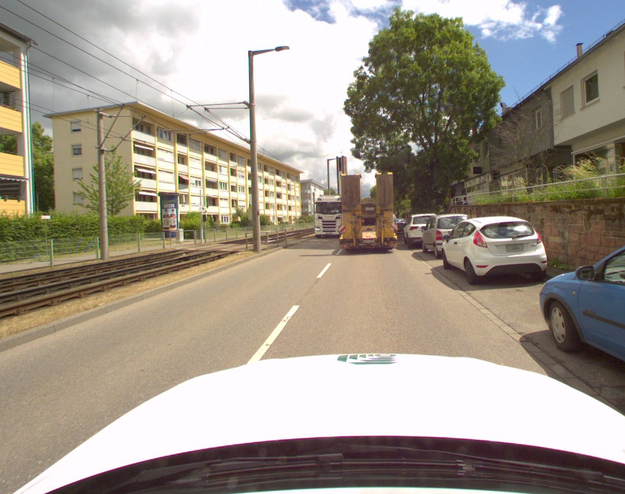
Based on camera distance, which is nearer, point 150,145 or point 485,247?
point 485,247

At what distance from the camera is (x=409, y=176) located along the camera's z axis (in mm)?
25994

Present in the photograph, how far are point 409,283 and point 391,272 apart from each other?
1736 millimetres

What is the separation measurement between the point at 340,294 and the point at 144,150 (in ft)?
146

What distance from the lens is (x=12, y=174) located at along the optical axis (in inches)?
961

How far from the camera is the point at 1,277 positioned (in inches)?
563

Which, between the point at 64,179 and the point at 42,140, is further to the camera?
the point at 42,140

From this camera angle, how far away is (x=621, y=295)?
2.79m

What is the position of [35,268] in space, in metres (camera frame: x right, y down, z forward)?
(-10.58, 0.76, 15.79)

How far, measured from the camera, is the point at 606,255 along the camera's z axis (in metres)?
3.07

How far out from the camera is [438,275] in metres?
9.15

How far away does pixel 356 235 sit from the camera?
604 inches

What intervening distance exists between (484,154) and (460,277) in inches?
860

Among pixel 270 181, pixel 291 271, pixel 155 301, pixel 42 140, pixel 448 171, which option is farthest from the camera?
pixel 270 181

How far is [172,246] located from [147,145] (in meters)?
20.8

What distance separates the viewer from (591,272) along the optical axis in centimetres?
304

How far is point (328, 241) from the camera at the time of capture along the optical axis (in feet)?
83.5

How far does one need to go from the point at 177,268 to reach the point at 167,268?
111 centimetres

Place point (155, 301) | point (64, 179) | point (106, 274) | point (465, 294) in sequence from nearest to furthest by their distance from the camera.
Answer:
point (465, 294), point (155, 301), point (106, 274), point (64, 179)

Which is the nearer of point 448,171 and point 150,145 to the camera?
point 448,171

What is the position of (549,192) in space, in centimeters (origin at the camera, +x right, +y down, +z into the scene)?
(631, -140, 870)

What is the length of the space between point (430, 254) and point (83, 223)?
22.3 metres

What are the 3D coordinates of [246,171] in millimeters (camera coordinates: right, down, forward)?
(-11733, -13804, 67662)
